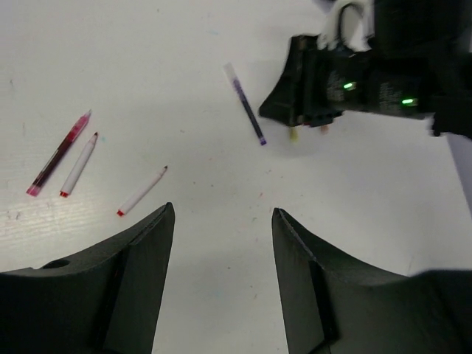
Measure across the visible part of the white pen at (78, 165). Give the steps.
Real size ≈ 8.8 cm
Edge pixels: (62, 196), (97, 133)
Size in pixels = √((97 - 62)² + (196 - 133)²) = 72 px
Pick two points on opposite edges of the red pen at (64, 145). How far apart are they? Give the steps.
Real size ≈ 12.2 cm
Edge pixels: (30, 194), (89, 111)
Size in pixels = √((89 - 30)² + (194 - 111)²) = 102 px
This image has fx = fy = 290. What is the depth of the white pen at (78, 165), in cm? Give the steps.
Distance from the camera = focal length · real size / size in pixels = 290 · 8.8 / 72 = 35.4 cm
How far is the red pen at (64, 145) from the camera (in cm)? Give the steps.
Distance from the camera = focal length · real size / size in pixels = 290 · 12.2 / 102 = 34.7 cm
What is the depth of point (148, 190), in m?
0.377
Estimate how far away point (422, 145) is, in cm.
61.4
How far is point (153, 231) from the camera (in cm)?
11.1
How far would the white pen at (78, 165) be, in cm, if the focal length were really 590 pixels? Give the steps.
Distance from the camera = focal length · real size / size in pixels = 590 · 8.8 / 72 = 72.1 cm
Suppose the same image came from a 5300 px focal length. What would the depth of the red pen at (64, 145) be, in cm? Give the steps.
Distance from the camera = focal length · real size / size in pixels = 5300 · 12.2 / 102 = 633.9 cm
